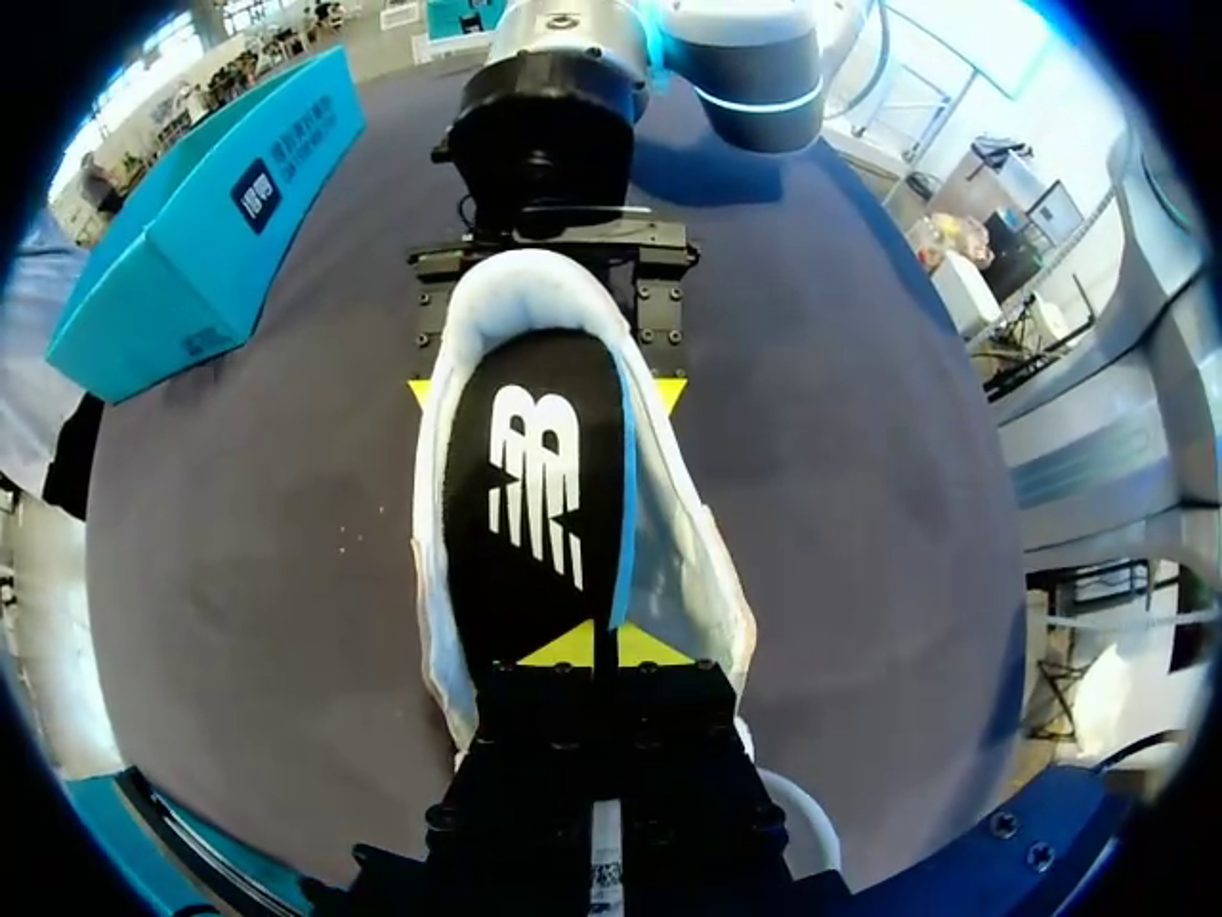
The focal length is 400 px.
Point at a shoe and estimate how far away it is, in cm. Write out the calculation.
Location: (562, 516)
Edges: (415, 514), (683, 461)
Span in the image = sqrt((683 - 415)^2 + (514 - 461)^2) = 273 px
Physical span: about 7.6 cm
Distance = focal length * physical span / span in the image = 400 * 7.6 / 273 = 11.1 cm
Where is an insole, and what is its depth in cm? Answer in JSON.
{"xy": [541, 453], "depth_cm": 10.6}
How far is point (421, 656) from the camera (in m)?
0.171
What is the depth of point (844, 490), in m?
0.217
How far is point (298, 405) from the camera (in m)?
0.199
